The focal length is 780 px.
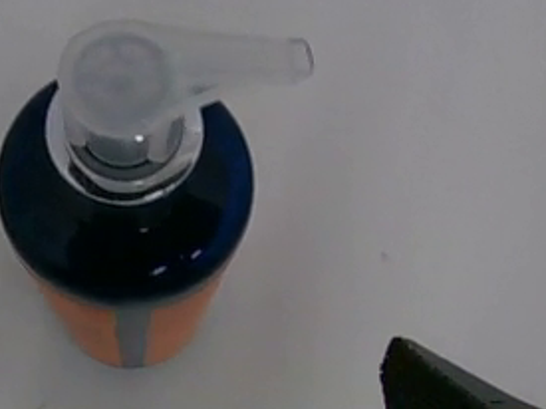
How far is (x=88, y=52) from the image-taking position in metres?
0.12

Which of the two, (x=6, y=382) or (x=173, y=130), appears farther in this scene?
(x=6, y=382)

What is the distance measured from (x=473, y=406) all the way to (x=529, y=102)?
257 mm

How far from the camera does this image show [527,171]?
0.33 metres

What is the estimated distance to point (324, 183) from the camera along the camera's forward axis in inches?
12.53

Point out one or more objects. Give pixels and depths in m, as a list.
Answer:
- orange bottle (126, 213): 0.141 m

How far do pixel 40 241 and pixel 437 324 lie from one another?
0.19 m

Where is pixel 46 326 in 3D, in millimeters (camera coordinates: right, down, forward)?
(-85, 46, 282)

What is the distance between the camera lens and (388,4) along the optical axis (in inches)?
13.71

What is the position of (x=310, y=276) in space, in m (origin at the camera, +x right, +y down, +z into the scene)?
(0.014, 0.028, 0.305)

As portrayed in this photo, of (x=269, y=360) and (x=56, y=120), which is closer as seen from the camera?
(x=56, y=120)

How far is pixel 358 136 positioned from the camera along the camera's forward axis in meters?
0.33

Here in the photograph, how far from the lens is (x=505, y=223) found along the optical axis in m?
0.33

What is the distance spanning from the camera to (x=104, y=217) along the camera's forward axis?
14.5 cm

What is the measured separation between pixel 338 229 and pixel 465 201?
5.3 cm

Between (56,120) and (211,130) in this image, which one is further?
(211,130)

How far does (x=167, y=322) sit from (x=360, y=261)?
0.438 ft

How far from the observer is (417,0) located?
0.35 meters
